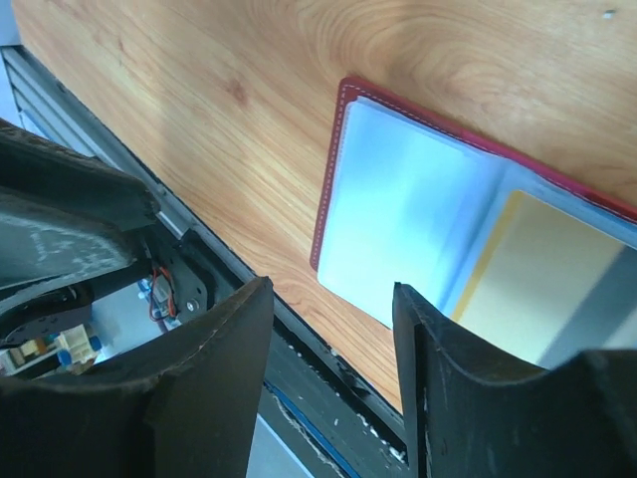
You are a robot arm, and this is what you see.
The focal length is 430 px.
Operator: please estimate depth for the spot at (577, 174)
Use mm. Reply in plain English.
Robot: From the viewpoint of this photo, the spot at (577, 174) is 125 millimetres away.
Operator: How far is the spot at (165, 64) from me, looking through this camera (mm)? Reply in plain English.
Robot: The spot at (165, 64) is at a depth of 271 millimetres.
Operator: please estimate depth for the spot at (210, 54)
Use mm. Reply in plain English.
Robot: The camera's distance to the spot at (210, 54) comes out to 233 millimetres.
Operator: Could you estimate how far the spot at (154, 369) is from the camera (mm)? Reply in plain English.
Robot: From where the picture was taken, the spot at (154, 369) is about 73 millimetres away.
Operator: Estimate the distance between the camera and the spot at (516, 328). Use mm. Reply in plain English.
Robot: Seen from the camera, the spot at (516, 328) lies at a depth of 152 millimetres.
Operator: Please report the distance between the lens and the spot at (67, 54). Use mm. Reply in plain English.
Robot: The z-distance from the camera to the spot at (67, 54) is 379 millimetres.
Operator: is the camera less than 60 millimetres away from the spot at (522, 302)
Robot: no
